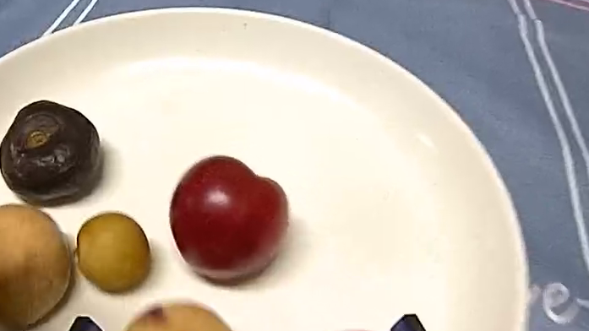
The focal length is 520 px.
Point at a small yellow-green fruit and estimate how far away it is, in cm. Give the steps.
Position in the image: (112, 250)
Endpoints: (114, 212), (114, 294)
Apparent size = 294 - 212 = 82 px
Actual size: about 2.9 cm
Distance = focal length * actual size / apparent size = 520 * 2.9 / 82 = 18.4 cm
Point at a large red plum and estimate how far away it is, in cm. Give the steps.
Position in the image: (228, 218)
Endpoints: (174, 190), (278, 252)
Apparent size = sqrt((278 - 174)^2 + (252 - 190)^2) = 121 px
Actual size: about 4.1 cm
Distance = focal length * actual size / apparent size = 520 * 4.1 / 121 = 17.6 cm
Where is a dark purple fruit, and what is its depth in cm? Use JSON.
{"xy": [49, 152], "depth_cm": 19.9}
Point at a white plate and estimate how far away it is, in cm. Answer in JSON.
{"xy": [257, 62], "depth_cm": 25.4}
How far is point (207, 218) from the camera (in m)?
0.169
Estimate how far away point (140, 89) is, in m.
0.249
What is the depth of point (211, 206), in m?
0.169
